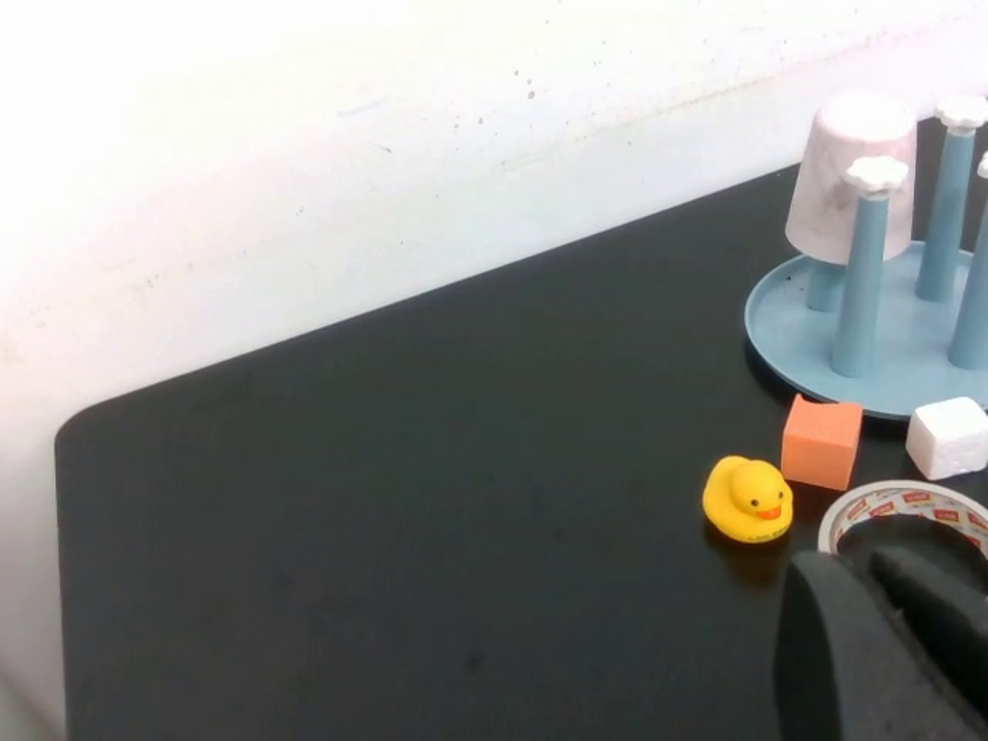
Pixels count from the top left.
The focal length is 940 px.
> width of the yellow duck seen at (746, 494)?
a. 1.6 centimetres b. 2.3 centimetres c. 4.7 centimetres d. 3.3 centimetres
c
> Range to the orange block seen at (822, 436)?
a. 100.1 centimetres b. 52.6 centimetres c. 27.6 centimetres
b
